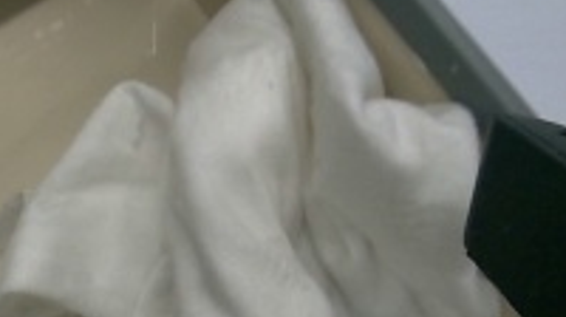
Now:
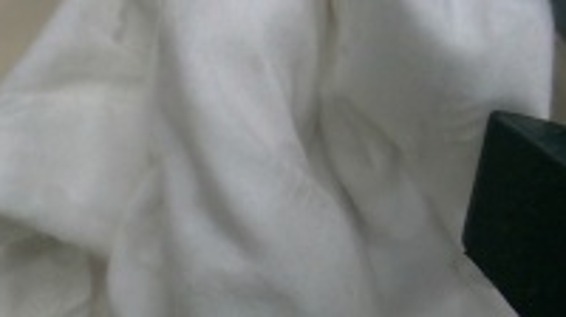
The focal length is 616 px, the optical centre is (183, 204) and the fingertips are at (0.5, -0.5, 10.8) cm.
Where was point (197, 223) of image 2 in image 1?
[200, 302]
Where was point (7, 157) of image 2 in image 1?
[44, 247]
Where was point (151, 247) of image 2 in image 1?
out of view
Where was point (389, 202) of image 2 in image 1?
[368, 285]
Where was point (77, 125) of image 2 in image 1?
[102, 220]
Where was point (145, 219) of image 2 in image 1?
[158, 300]
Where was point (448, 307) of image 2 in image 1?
out of view
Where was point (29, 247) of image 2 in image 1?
out of view
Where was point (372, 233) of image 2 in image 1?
[357, 313]
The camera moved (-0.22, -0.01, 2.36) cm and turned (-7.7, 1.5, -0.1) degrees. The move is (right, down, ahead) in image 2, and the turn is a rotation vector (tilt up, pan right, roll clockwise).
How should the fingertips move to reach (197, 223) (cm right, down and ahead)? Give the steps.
In image 1: (200, 302)
Lens distortion: small
Corrected for the turn = (200, 302) rotated by (7.7, -1.5, 0.1) degrees = (184, 218)
Disparity in x = 184 - 197 = -13 px
Pixels from centre = 184 - 183 = 1 px
Depth = (focal length * move right - pixels from centre * move ahead) / disparity = (616 * (-0.22) - 1 * 2.36) / (-13) = (-135.52 - 2.36) / (-13) = -137.88 / (-13) = 10.6 cm
Right of the camera = (x - centre x) * depth / focal length = (197 - 183) * 10.6 / 616 = 0.2 cm
Down from the camera = (y - centre y) * depth / focal length = (223 - 204) * 10.6 / 616 = 0.3 cm
From the fingertips = (right, down, depth) - fingertips = (0.2, 0.3, 10.6) - (0.5, -0.5, 10.8) = (-0.3, 0.8, -0.2) cm
Would closing now pinch that exact spot? yes
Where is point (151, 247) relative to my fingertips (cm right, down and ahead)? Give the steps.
In image 1: out of view, so can't triangulate
Depth ~ 12.4 cm
Right of the camera = (x - centre x) * depth / focal length = (151 - 183) * 12.4 / 616 = -0.6 cm
Down from the camera = (y - centre y) * depth / focal length = (247 - 204) * 12.4 / 616 = 0.9 cm
From the fingertips = (right, down, depth) - fingertips = (-0.6, 0.9, 12.4) - (0.5, -0.5, 10.8) = (-1.1, 1.4, 1.6) cm
Would closing now pinch that exact spot? maybe
